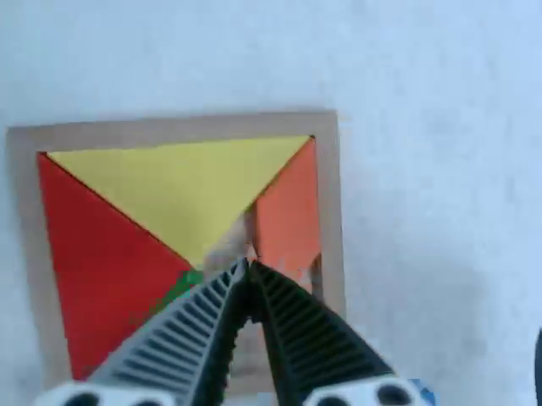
Input: What's the z-distance of point <8, 341> from the camera?
Output: 153 mm
Input: What distance separates point <76, 266> from the camera?
Output: 144 mm
Input: Along the viewing direction, how far away is point <183, 118>?
Output: 144 mm
Input: Taking depth into account, what's the distance between point <138, 233> and point <65, 232>?
Output: 26 mm
Input: How far into the scene is point <65, 232>, counting from the camera?
Output: 142 mm
Input: camera to point <138, 233> distance pls
Output: 145 mm
